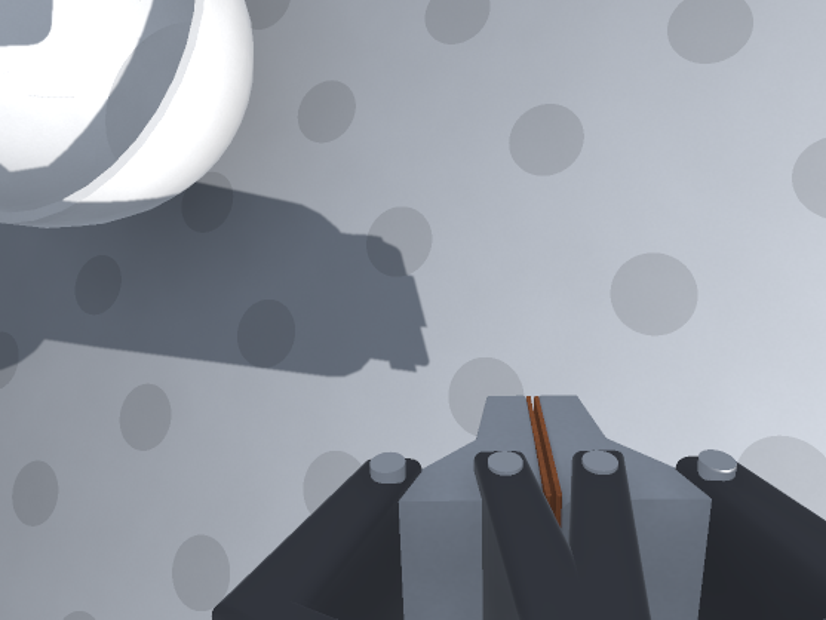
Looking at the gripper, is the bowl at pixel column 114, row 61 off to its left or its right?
Left

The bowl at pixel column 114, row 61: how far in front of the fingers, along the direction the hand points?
Roughly 134mm

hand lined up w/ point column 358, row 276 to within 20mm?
No

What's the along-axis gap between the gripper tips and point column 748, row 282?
Roughly 47mm

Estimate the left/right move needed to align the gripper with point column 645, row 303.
Right 35mm

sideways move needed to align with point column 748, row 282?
Right 59mm

